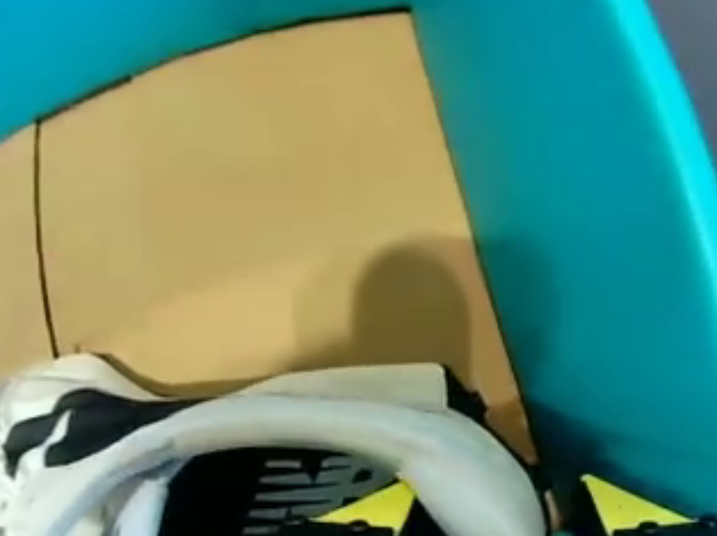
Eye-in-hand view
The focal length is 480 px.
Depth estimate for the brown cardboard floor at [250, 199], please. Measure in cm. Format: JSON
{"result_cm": 21}
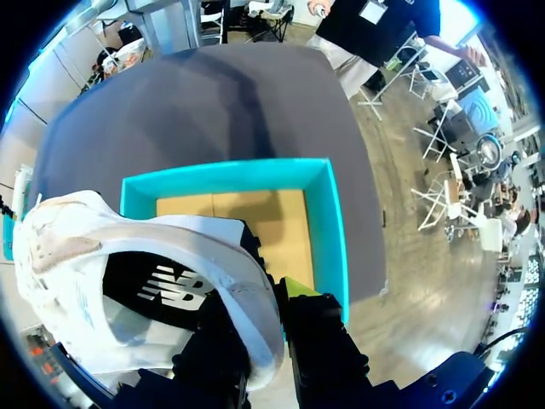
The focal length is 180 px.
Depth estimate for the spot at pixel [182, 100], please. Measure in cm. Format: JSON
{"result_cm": 42}
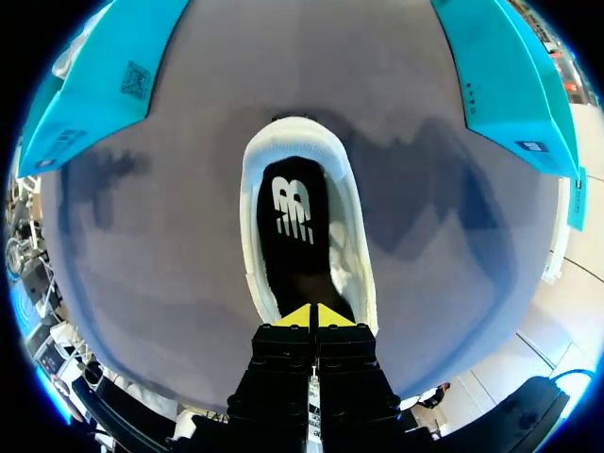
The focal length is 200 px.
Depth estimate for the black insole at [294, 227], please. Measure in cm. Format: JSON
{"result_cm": 16}
